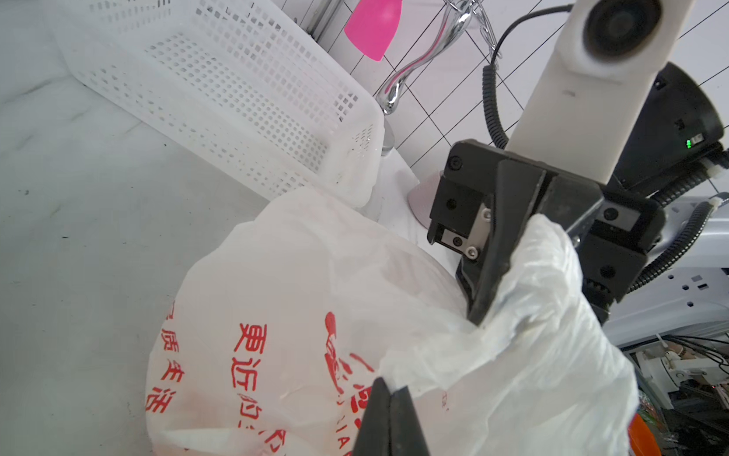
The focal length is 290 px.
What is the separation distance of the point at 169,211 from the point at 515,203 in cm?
31.9

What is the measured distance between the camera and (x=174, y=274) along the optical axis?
0.924 feet

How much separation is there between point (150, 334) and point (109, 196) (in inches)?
4.94

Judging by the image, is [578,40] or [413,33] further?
[413,33]

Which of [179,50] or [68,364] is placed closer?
[68,364]

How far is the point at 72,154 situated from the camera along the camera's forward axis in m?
0.277

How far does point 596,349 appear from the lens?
0.310ft

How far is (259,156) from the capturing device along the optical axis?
0.986 ft

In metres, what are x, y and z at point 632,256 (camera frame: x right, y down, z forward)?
(0.132, 0.013, 0.138)

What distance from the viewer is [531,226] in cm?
10.1

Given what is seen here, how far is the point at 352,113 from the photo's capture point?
0.500 m

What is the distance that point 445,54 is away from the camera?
2.012 ft

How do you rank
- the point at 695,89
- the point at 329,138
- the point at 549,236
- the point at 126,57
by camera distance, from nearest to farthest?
the point at 549,236, the point at 695,89, the point at 126,57, the point at 329,138

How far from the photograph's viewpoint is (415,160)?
73.7cm

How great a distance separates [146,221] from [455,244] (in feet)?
0.938

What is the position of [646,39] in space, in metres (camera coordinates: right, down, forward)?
(0.106, -0.067, 0.104)

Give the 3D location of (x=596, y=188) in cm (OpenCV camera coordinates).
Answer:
(9.1, -1.5, 11.0)

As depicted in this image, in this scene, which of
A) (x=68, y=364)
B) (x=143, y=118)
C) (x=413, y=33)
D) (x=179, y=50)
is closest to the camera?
(x=68, y=364)

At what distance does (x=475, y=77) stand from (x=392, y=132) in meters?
0.217

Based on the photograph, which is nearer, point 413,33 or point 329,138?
point 329,138

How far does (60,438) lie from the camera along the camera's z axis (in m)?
0.197

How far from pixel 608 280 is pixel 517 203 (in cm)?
8.2

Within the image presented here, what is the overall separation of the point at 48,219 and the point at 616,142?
379mm
